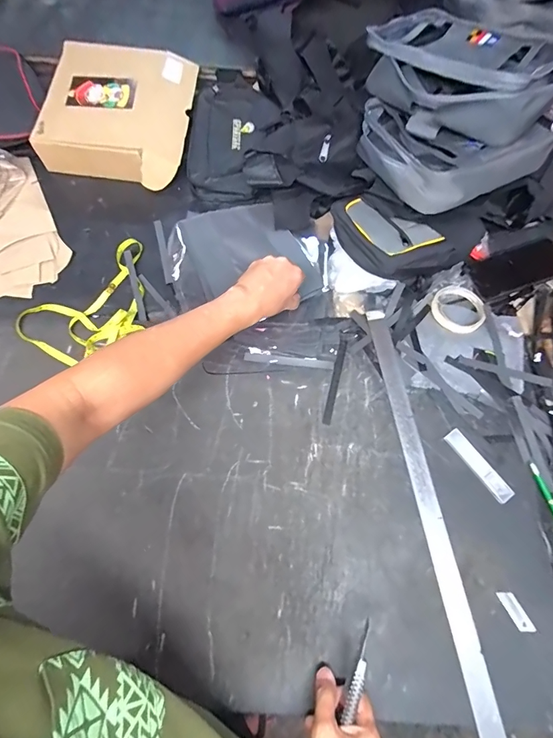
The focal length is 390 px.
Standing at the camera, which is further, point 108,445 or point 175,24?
point 175,24

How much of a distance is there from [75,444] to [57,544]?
247mm

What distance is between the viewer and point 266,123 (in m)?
0.776

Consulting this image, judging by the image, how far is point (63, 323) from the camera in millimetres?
629

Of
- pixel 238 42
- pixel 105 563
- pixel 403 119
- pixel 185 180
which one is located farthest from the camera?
pixel 238 42

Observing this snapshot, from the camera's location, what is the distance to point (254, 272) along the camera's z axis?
0.539 m

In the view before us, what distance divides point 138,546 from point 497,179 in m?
0.760

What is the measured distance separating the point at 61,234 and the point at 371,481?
2.257 ft

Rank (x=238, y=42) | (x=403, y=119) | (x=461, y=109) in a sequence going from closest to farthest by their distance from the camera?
(x=461, y=109), (x=403, y=119), (x=238, y=42)

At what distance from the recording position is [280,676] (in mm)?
481

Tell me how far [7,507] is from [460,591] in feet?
1.738

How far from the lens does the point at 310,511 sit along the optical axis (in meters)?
0.545

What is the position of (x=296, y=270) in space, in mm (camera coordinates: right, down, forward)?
(28, -141, 555)

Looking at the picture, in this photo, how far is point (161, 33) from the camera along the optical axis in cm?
90.6

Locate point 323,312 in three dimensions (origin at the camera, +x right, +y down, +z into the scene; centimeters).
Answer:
(7.9, -9.5, 65.1)

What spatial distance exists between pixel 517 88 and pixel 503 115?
3.3 cm

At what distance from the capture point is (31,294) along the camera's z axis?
26.29 inches

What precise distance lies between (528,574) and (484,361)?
301 mm

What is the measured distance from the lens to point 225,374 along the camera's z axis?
0.606 m

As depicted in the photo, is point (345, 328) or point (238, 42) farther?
point (238, 42)

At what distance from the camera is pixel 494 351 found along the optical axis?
635mm

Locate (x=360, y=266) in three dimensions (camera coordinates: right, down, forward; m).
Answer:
(0.137, -0.167, 0.633)

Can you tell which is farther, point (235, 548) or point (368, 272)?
point (368, 272)
